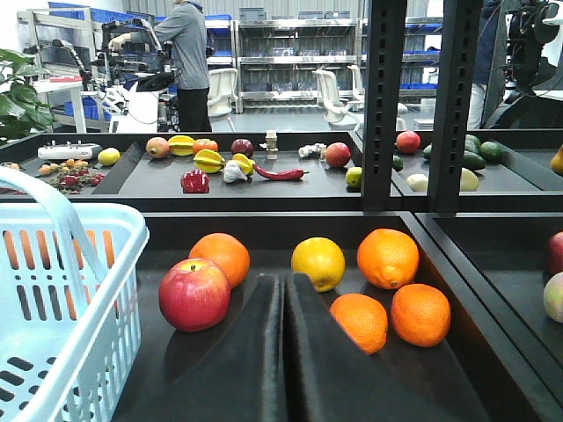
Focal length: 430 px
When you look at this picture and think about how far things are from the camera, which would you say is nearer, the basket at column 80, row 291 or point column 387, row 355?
The basket at column 80, row 291.
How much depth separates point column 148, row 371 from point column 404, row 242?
Around 15.5 centimeters.
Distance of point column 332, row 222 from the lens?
Around 80.9 centimeters.
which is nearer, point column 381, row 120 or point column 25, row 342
Point column 25, row 342.
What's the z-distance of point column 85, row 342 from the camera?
Around 30.3 centimeters.
